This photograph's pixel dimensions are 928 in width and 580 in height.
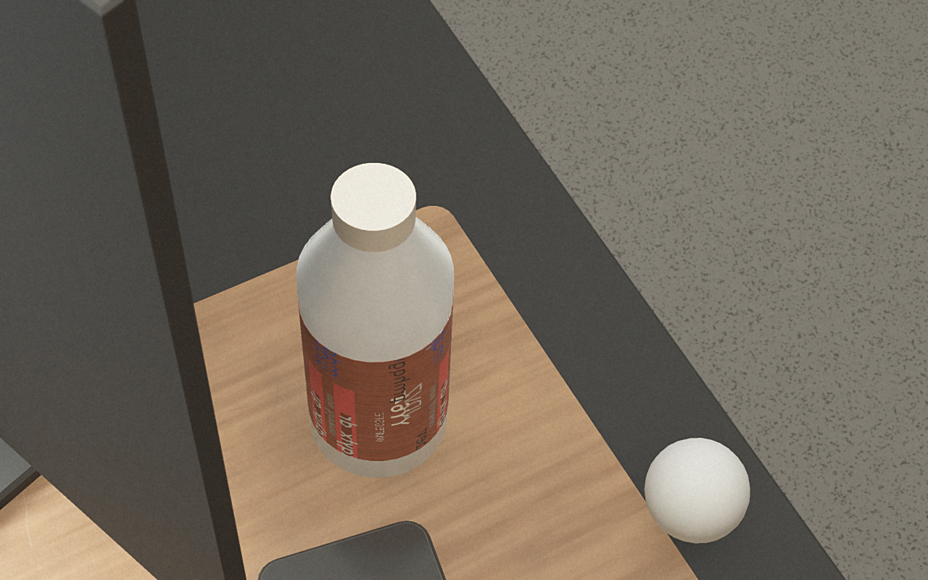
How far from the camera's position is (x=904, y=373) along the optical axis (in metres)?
1.71

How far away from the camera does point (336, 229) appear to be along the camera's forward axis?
1.893 feet

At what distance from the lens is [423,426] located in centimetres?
66.3

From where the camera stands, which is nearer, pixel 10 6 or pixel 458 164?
pixel 10 6

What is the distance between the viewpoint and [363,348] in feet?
1.97

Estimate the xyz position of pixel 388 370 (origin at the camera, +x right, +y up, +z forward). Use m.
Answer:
(-0.029, -0.030, 0.614)

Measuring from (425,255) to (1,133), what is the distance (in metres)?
0.24

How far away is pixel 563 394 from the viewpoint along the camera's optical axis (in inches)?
28.02

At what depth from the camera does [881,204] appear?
1835 millimetres

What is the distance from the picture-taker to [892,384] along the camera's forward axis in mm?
1702

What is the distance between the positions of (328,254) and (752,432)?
3.742 feet

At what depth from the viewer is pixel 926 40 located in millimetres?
1979

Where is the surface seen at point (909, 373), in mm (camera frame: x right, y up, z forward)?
(470, -88, 1711)

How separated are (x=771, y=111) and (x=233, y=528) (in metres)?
1.51

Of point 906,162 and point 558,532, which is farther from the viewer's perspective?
point 906,162

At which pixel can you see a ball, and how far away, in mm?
[697, 490], 642 mm

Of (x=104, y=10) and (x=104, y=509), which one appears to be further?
(x=104, y=509)

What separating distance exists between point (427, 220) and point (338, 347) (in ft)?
0.55
